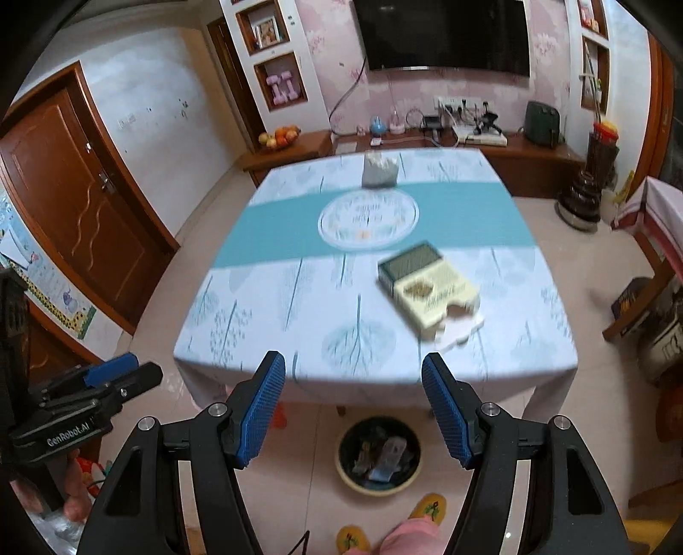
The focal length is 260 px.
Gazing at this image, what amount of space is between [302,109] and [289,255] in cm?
151.4

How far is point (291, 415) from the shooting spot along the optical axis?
96.0 centimetres

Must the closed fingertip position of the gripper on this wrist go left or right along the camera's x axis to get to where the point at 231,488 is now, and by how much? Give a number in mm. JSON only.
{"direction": "left", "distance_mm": 33}

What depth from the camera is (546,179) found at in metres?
1.284

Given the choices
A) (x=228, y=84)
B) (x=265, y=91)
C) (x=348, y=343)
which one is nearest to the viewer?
(x=348, y=343)

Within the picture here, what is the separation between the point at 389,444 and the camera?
69.0 cm

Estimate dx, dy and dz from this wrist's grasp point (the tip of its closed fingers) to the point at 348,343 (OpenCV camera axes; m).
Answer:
(-0.007, 0.031, 0.225)

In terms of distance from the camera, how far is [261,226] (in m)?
0.572

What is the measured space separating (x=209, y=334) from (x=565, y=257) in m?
1.630

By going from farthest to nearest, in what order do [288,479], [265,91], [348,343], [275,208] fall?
1. [265,91]
2. [288,479]
3. [275,208]
4. [348,343]

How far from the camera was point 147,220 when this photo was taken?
1623 mm

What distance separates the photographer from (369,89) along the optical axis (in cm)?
136.1

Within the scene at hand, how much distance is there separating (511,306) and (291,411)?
3.016 feet

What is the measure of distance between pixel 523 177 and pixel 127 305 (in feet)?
9.969

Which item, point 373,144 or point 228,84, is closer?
point 373,144

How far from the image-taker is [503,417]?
0.230 feet

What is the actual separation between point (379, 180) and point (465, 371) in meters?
0.441

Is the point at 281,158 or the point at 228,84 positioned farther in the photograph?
the point at 228,84

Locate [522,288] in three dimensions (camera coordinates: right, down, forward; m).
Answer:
(0.262, -0.008, 0.346)

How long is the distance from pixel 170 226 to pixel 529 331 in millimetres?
2605

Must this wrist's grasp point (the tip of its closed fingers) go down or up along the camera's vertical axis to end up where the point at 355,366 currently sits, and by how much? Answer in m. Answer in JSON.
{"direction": "down", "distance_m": 0.058}

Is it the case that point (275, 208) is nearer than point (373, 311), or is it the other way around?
point (373, 311)

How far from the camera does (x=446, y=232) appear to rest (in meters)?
0.446

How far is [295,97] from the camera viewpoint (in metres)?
1.380

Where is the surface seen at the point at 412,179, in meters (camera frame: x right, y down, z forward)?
(0.142, -0.274, 0.574)

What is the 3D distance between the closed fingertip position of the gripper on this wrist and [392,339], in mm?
224

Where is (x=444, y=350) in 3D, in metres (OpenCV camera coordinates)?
(0.119, 0.073, 0.321)
